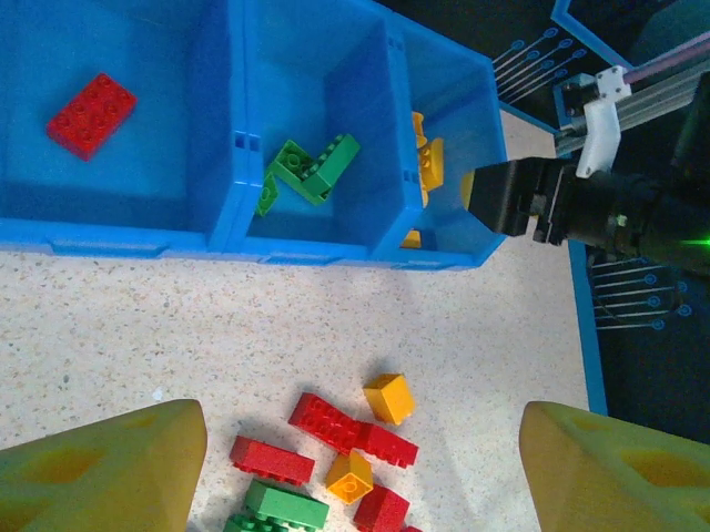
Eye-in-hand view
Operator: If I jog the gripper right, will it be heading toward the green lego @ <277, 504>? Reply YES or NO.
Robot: NO
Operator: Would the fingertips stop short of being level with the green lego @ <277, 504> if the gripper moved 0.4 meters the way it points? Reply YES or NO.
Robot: NO
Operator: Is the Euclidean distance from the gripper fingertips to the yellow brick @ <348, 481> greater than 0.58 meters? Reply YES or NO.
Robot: NO
